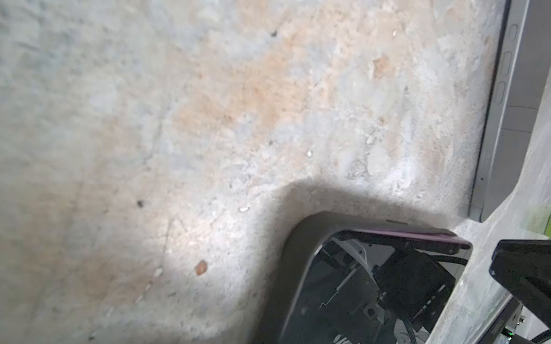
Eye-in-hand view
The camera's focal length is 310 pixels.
The distance from the camera to the black phone case at (292,269) comes out to 9.5 centimeters.
The photo places point (465,164) at a depth of 19.2 centimeters.
Point (323,304) sits 10.3 centimeters from the camera.
Given point (136,151) and point (409,343), the farther one from the lens is point (409,343).
In this image, the depth of point (451,148) is roughly 17.3 centimeters.
Between point (485,168) and point (53,246), the more distant from the lens is point (485,168).
